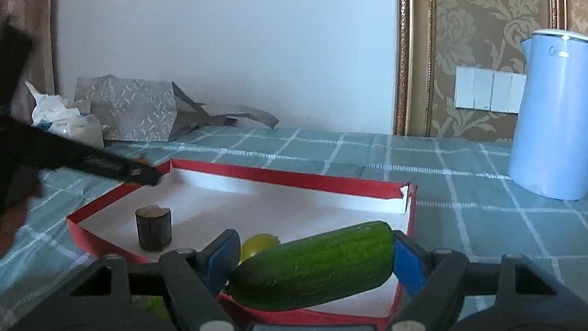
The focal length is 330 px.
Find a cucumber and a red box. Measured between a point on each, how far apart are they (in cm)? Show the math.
Cucumber: pixel (343, 262), depth ≈ 11.9 cm
Red box: pixel (209, 199), depth ≈ 37.7 cm
Offset in the image plane ≈ 13.7 cm
Depth offset = 37.7 - 11.9 = 25.8 cm
Straight-line distance = sqrt(offset in the image plane^2 + depth offset^2) = sqrt(13.7^2 + 25.8^2) = 29.2 cm
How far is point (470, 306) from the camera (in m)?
0.193
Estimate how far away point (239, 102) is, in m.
0.859
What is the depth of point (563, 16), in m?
0.531
